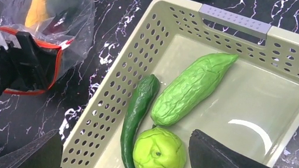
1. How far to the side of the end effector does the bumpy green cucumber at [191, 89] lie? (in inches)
Right: 3.2 in.
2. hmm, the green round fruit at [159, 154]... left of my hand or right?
Right.
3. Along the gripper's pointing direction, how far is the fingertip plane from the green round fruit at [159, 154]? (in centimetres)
Approx. 6.0 cm.
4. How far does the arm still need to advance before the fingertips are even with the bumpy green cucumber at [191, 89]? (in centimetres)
Approx. 13.3 cm.
